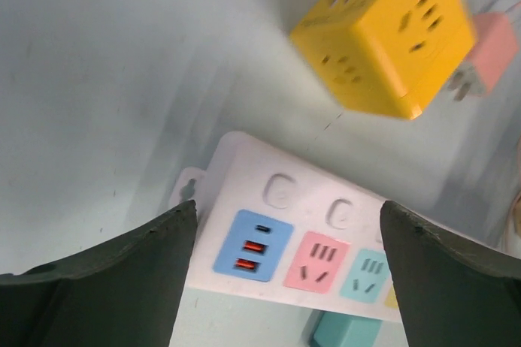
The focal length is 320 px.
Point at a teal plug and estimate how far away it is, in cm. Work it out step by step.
Position in the image: (344, 331)
Endpoints: (315, 330), (378, 330)
Span in pixels = 378 - 315 = 63 px
True span ~ 4.7 cm
Depth = focal length * true span / span in pixels = 320 * 4.7 / 63 = 23.9 cm
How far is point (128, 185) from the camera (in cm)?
15.6
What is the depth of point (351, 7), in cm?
14.0
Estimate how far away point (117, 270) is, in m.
0.080
